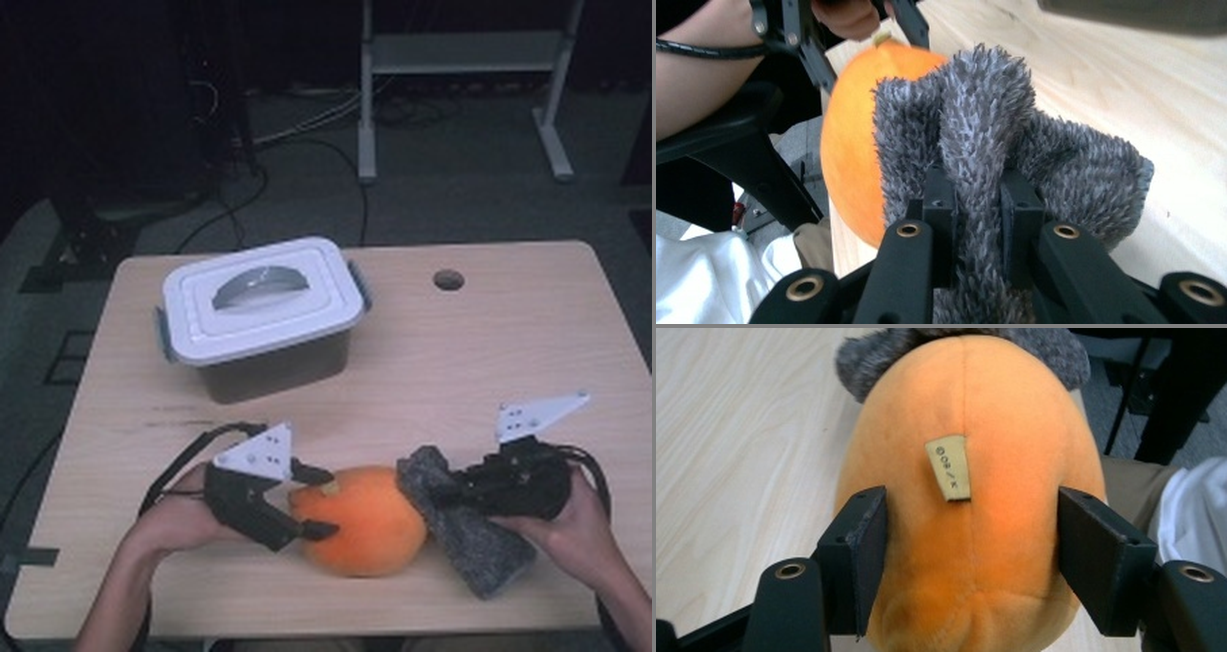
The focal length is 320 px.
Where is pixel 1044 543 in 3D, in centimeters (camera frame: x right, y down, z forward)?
(2.7, 1.4, 8.5)

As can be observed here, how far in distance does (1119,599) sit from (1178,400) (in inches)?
18.81

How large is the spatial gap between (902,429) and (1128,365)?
1.623 metres

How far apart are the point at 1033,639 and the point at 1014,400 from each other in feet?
0.218

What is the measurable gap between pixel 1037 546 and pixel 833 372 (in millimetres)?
261

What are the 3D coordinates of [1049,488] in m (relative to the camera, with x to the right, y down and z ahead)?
(0.029, 0.000, 0.087)

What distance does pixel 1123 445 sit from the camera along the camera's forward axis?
1.134 metres

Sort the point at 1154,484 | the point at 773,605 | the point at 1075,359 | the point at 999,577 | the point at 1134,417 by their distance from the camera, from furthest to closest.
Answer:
1. the point at 1134,417
2. the point at 1154,484
3. the point at 1075,359
4. the point at 999,577
5. the point at 773,605

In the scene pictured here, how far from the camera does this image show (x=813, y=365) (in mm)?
288

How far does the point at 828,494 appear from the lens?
212mm

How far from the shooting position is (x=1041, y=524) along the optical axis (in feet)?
0.276

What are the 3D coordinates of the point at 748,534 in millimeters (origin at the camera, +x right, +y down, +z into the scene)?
(-117, 27, 194)

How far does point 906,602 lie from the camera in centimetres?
8.5

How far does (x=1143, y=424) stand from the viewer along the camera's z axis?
3.902 ft

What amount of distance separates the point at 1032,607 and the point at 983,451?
0.042 meters

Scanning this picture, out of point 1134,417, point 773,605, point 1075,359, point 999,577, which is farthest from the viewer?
point 1134,417

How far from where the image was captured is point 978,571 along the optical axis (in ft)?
0.257

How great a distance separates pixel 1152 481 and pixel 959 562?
36.0cm

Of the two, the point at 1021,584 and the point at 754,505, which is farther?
the point at 754,505

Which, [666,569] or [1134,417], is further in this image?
[1134,417]

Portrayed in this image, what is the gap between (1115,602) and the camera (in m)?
0.068

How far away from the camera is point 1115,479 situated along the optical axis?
0.367 m

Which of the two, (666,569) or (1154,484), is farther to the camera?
(1154,484)
